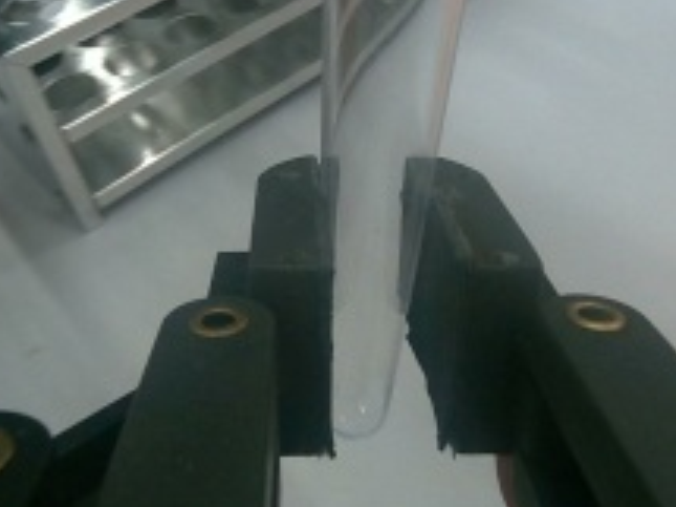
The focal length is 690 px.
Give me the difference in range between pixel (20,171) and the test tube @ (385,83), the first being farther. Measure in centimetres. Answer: 19.3
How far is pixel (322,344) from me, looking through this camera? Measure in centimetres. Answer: 7.7
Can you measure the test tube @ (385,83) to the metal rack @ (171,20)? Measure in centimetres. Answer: 18.4
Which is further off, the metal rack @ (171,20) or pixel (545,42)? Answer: pixel (545,42)
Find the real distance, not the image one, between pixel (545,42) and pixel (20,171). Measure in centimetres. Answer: 21.7
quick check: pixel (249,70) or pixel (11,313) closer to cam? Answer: pixel (11,313)
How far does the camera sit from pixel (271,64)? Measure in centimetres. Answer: 25.4
